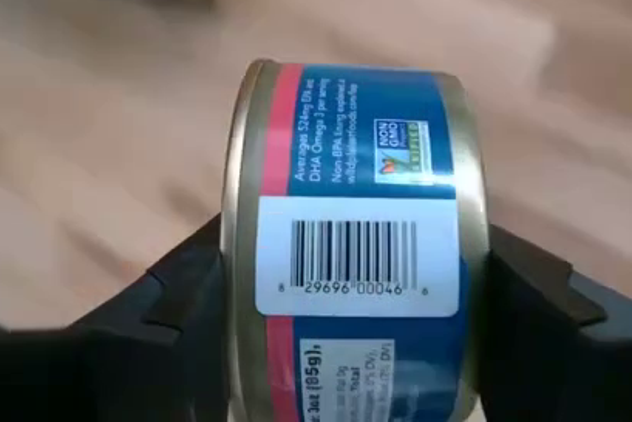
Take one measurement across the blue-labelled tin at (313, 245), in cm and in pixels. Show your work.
Physical size ≈ 4.4 cm
Edge pixels: (220, 239), (485, 257)
Size in the image = √((485 - 220)² + (257 - 239)²) = 266 px
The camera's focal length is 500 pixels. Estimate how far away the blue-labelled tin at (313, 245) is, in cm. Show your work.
Distance from the camera = focal length · physical size / size in the image = 500 · 4.4 / 266 = 8.3 cm
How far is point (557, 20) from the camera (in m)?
0.241
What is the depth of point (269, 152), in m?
0.086
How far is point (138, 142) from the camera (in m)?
0.310
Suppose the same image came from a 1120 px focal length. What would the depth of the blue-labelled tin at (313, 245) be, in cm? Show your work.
Distance from the camera = focal length · physical size / size in the image = 1120 · 4.4 / 266 = 18.5 cm
